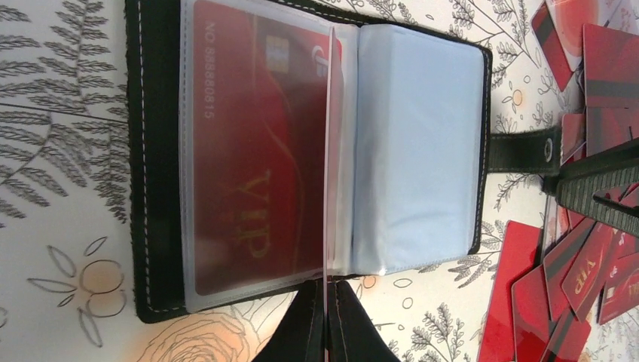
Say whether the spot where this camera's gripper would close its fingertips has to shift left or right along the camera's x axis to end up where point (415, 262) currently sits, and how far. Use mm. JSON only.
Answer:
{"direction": "right", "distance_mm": 37}

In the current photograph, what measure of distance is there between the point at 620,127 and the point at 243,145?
28.6cm

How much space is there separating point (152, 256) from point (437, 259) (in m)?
0.110

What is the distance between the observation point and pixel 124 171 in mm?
94

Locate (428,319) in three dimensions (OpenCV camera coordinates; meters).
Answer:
(0.054, 0.070, 0.163)

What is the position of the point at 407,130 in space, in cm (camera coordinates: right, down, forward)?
(3.3, -1.9, 12.6)

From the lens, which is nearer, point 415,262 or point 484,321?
point 415,262

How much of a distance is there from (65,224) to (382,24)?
129 mm

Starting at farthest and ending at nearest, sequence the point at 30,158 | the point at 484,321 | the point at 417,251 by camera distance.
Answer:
the point at 484,321, the point at 417,251, the point at 30,158

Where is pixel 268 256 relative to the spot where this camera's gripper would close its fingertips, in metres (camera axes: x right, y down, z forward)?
(-0.019, -0.009, 0.014)

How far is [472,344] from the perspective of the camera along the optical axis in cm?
18.3

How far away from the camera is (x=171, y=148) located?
9.5cm

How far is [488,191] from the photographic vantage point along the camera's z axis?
0.177 m

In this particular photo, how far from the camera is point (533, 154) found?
16.2cm

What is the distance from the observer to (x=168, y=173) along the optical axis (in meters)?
0.095

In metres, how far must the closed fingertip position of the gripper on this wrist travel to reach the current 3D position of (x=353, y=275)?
0.042

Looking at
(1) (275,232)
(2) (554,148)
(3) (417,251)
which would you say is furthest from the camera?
(2) (554,148)

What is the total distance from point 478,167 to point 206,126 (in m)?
0.120

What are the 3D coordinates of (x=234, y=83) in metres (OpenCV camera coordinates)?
(-0.026, -0.029, 0.099)

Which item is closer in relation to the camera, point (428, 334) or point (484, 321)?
point (428, 334)

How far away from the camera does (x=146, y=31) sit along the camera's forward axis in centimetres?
9.1

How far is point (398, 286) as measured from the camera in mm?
151

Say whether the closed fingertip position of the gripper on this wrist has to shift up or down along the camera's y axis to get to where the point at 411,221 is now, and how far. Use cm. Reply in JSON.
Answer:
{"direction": "up", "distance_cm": 1.8}

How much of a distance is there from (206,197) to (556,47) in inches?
8.72

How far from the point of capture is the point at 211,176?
0.099 meters

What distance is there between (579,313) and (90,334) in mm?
301
